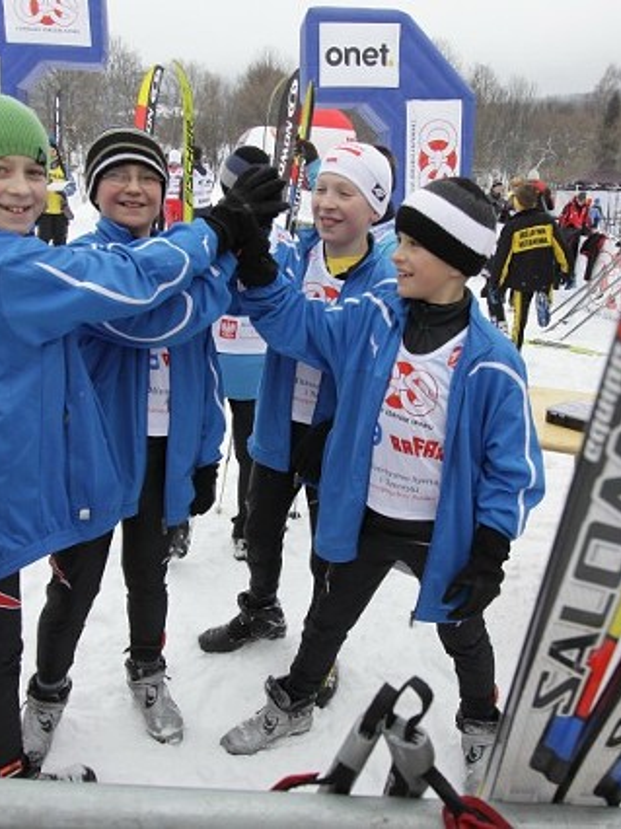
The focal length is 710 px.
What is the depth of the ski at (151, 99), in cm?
368.9
